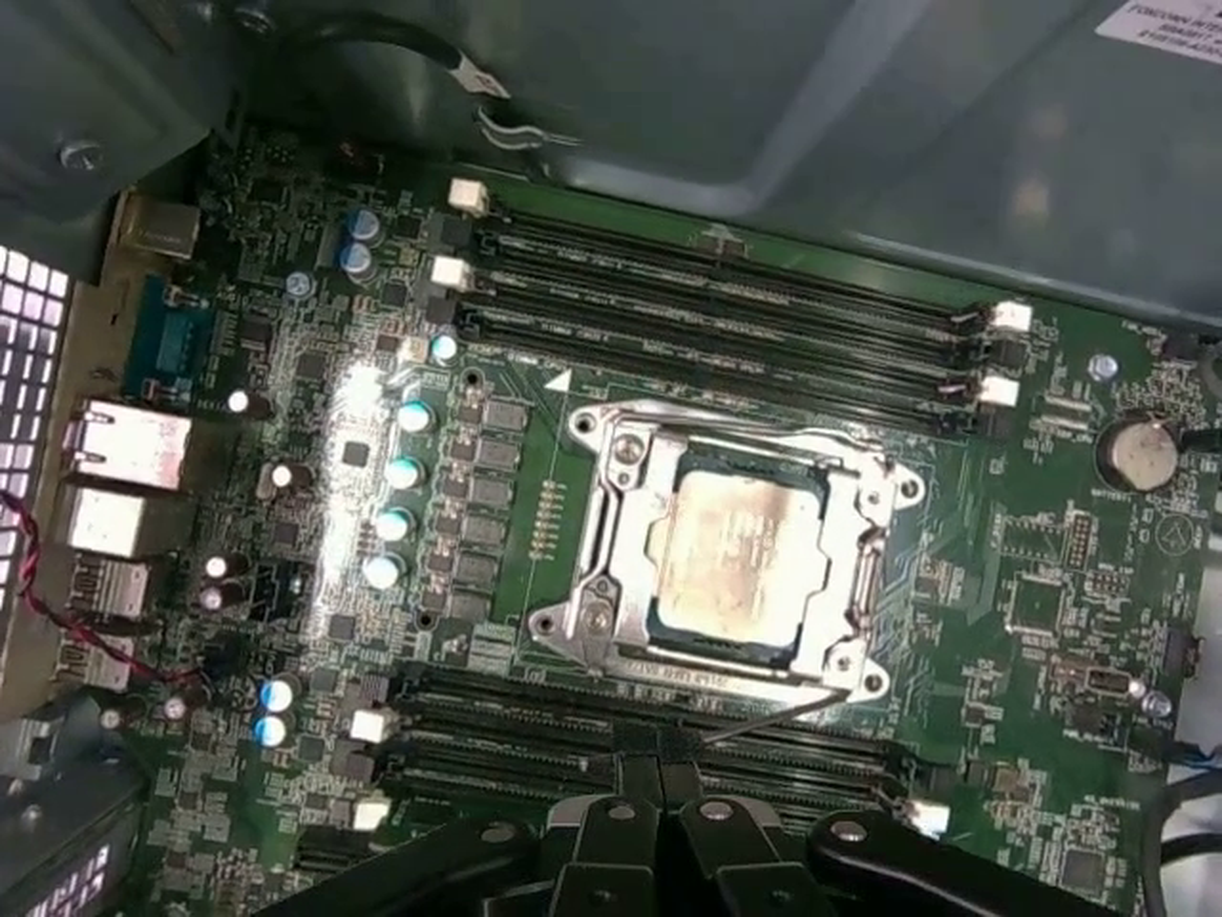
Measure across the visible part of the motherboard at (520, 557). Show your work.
Physical size ≈ 29.0 cm
Edges: (145, 514), (1192, 636)
Size in pixels = √((1192 − 145)² + (636 − 514)²) = 1054 px
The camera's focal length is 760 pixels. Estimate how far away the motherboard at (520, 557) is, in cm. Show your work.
Depth = focal length × physical size ÷ size in pixels = 760 × 29.0 ÷ 1054 = 20.9 cm
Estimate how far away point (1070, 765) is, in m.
0.22
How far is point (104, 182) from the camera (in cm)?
14.6
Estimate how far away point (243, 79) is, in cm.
16.3
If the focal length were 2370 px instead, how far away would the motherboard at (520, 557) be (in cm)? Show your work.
Depth = focal length × physical size ÷ size in pixels = 2370 × 29.0 ÷ 1054 = 65.2 cm
